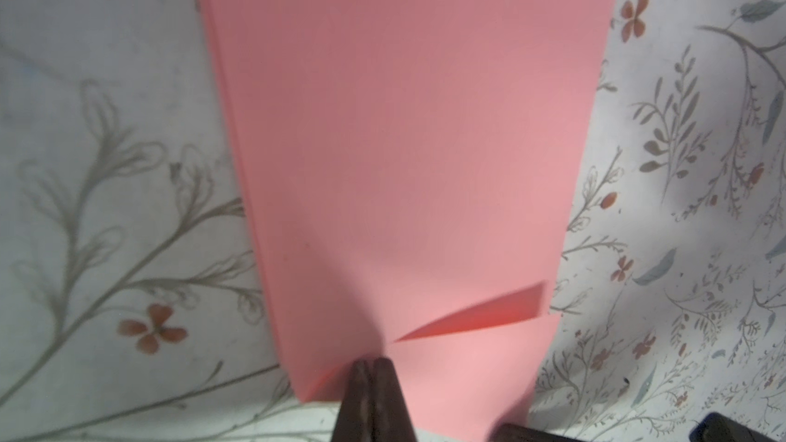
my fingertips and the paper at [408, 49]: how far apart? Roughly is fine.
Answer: That's about 9 cm.
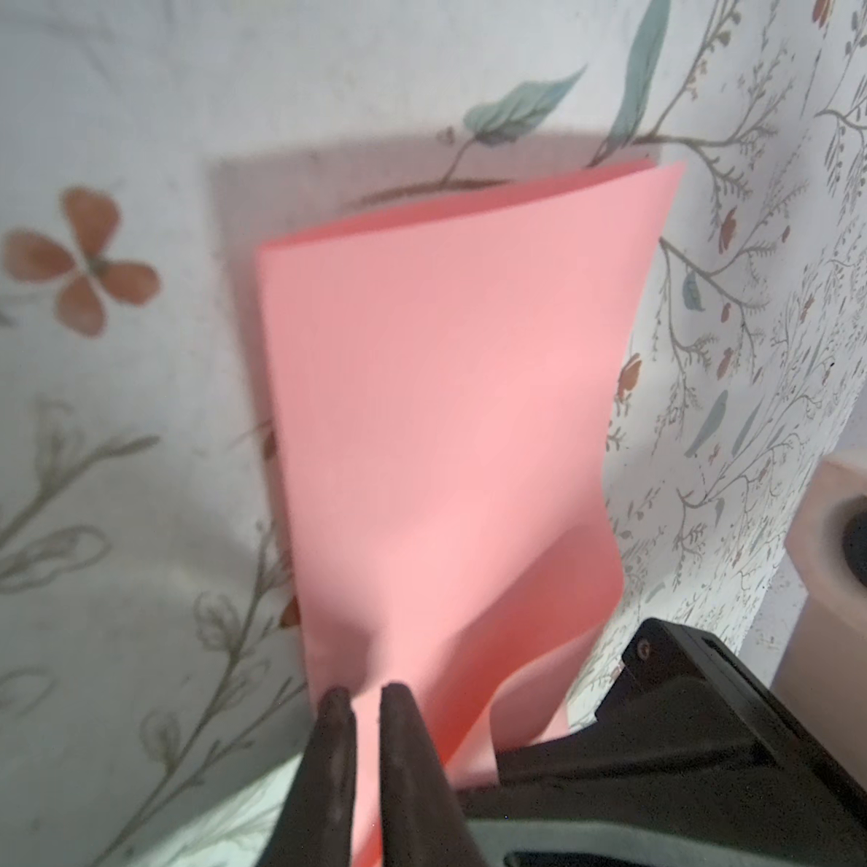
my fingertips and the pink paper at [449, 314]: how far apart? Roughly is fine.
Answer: That's about 7 cm.
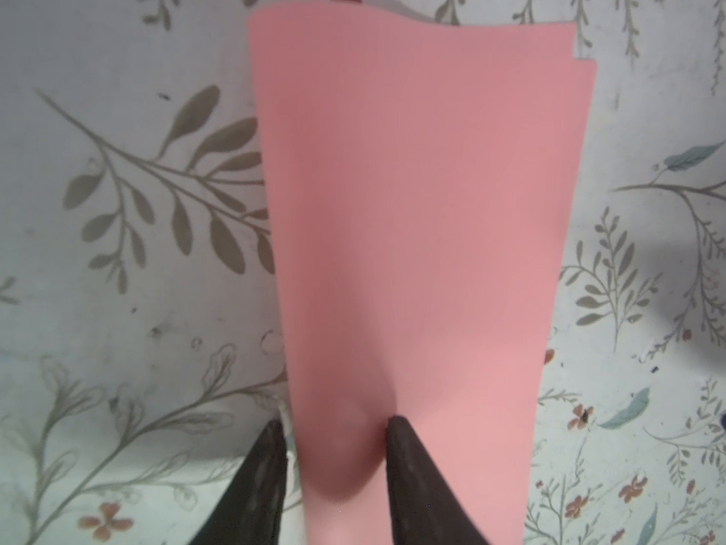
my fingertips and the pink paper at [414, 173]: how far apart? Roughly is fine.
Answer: That's about 7 cm.
